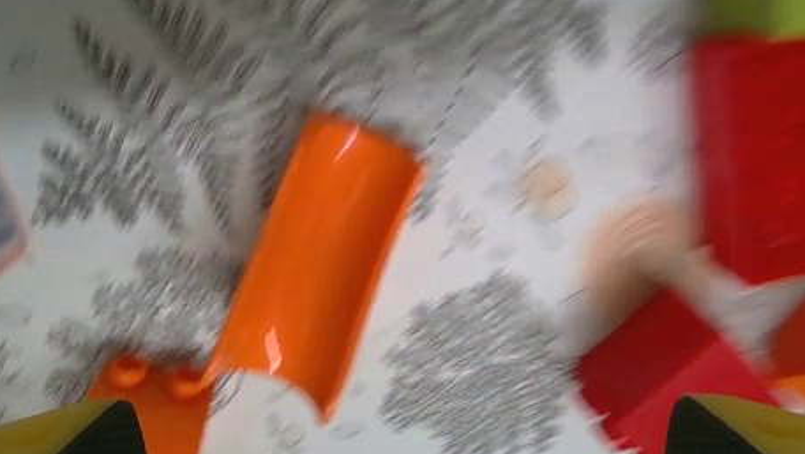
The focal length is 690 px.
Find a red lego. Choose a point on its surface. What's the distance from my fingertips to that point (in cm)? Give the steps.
Where the fingertips would meet: pixel (404, 429), depth ≈ 9.4 cm
Red lego: pixel (664, 354), depth ≈ 18.2 cm
Forward = object depth − fingertip depth = 18.2 − 9.4 = 8.8 cm
Right of the fingertips ≈ 7.1 cm
Down from the fingertips ≈ 1.3 cm
Distance = √(forward² + right² + down²) = √(8.8² + 7.1² + 1.3²) = 11.4 cm
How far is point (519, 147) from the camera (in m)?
0.19
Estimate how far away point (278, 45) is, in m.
0.18
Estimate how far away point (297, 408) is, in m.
0.20
